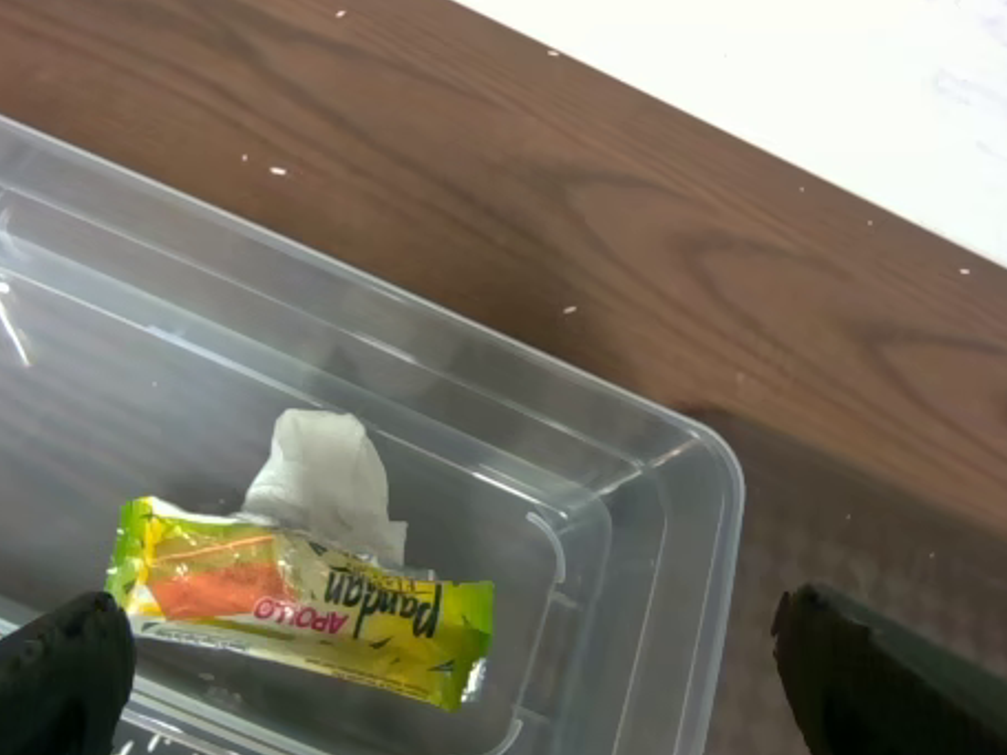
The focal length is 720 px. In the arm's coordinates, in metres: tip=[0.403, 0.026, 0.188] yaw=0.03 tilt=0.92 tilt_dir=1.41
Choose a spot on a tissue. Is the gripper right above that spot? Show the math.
Tissue: pixel (319, 491)
Where the gripper would land: (320, 684)
Gap right in the image ~ -0.009 m
Gap up in the image ~ 0.065 m
Image right, in the arm's axes = (cos(yaw), sin(yaw)) = (cos(0.03), sin(0.03)) = (1.000, 0.030)
Image up, in the arm's axes = (-sin(yaw), cos(yaw)) = (-0.030, 1.000)
Move = gap right * image right + gap up * image up = -0.009 * (1.000, 0.030) + 0.065 * (-0.030, 1.000) = (-0.011, 0.065) m
Target = tip + move = (0.403, 0.026) + (-0.011, 0.065) = (0.392, 0.091) m
Distance to move = sqrt((-0.011)**2 + 0.065**2) = 0.066 m
Lined up (within 0.02 m)? 0.066 >= 0.02, so no
